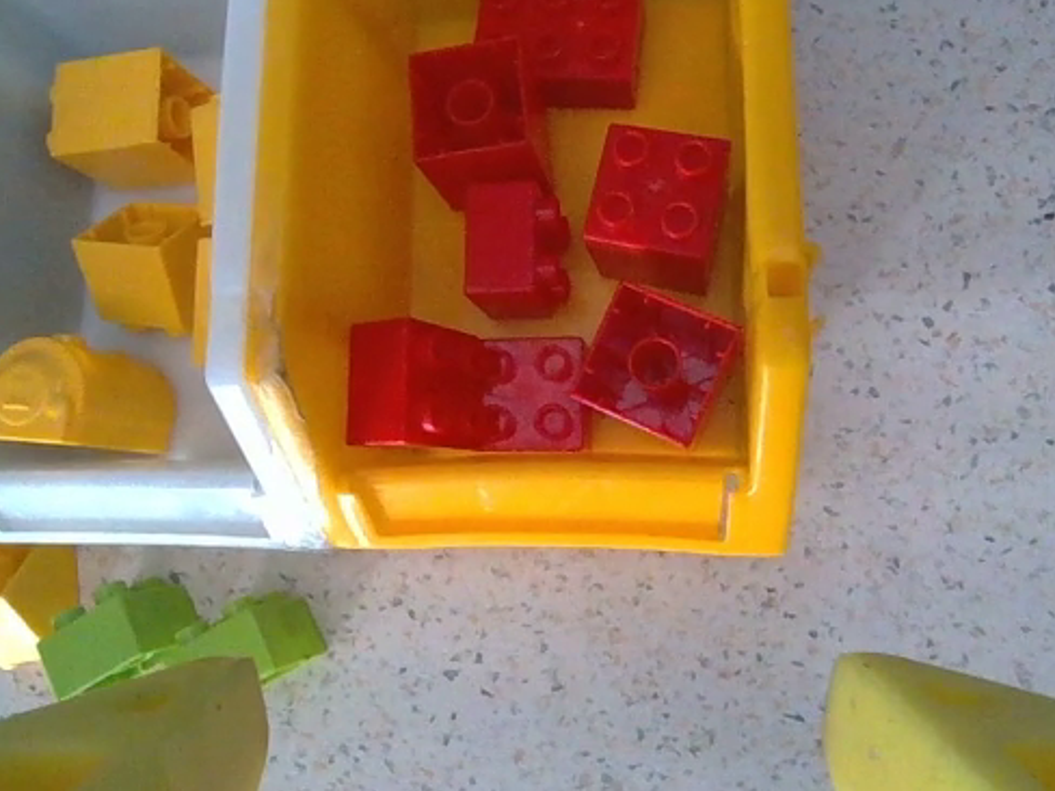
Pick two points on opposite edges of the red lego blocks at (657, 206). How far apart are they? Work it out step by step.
Physical size ≈ 3.2 cm
Edge pixels: (593, 194), (720, 219)
Size in pixels = √((720 - 593)² + (219 - 194)²) = 129 px
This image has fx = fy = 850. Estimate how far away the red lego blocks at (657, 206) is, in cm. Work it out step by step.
Depth = focal length × physical size / size in pixels = 850 × 3.2 / 129 = 21.1 cm
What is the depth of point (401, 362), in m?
0.21
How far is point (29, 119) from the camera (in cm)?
26.7
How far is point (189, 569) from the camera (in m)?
0.27
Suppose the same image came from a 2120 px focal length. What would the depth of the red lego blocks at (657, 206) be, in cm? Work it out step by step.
Depth = focal length × physical size / size in pixels = 2120 × 3.2 / 129 = 52.6 cm
